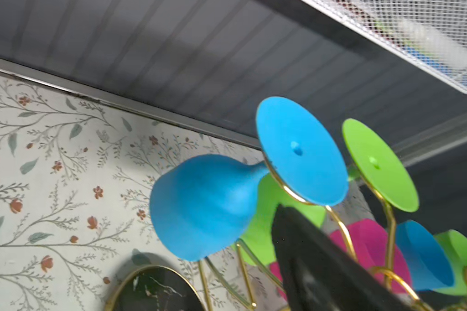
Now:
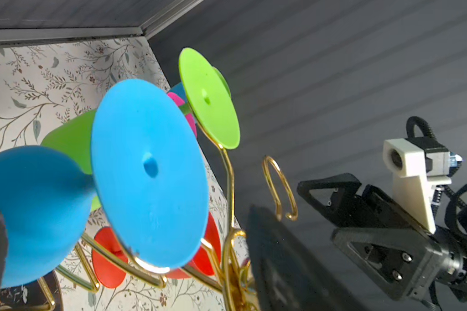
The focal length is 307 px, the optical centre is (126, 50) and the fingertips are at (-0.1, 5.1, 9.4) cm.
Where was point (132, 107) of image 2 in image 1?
[284, 115]
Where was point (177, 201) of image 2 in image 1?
[317, 170]
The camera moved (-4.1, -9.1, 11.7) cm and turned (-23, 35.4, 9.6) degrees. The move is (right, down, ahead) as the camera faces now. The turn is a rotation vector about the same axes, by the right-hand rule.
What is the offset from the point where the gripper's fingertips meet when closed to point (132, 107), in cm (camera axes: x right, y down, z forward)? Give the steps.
Match in image 1: (284, 115)
Lens distortion: small
With the camera's turn undone = (284, 115) rotated by (23, -35.4, -9.6) degrees = (78, -23)
Parallax in y = -23 - 107 = -130 px
Pixels from centre = -23 - 50 = -73 px
Depth = (focal length · move down - pixels from centre · move ahead) / parallax = (307 · (-9.1) - (-73) · 11.7) / (-130) = (-2793.7 - (-854.1)) / (-130) = -1939.6 / (-130) = 14.9 cm
Right of the camera ≈ 0.3 cm
Down from the camera ≈ 2.6 cm
From the fingertips = (right, down, depth) - fingertips = (0.3, 2.6, 14.9) - (-0.1, 5.1, 9.4) = (0.4, -2.5, 5.5) cm
Would the fingertips close on that exact spot? no
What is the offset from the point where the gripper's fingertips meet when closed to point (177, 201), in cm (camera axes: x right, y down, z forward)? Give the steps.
Match in image 1: (317, 170)
Lens distortion: small
With the camera's turn undone = (317, 170) rotated by (23, -35.4, -9.6) degrees = (106, 18)
Parallax in y = 18 - 201 = -183 px
Pixels from centre = 18 - 50 = -32 px
Depth = (focal length · move down - pixels from centre · move ahead) / parallax = (307 · (-9.1) - (-32) · 11.7) / (-183) = (-2793.7 - (-374.4)) / (-183) = -2419.3 / (-183) = 13.2 cm
Right of the camera ≈ 2.2 cm
Down from the camera ≈ 6.1 cm
From the fingertips = (right, down, depth) - fingertips = (2.2, 6.1, 13.2) - (-0.1, 5.1, 9.4) = (2.3, 1.0, 3.8) cm
Would the fingertips close on that exact spot? no
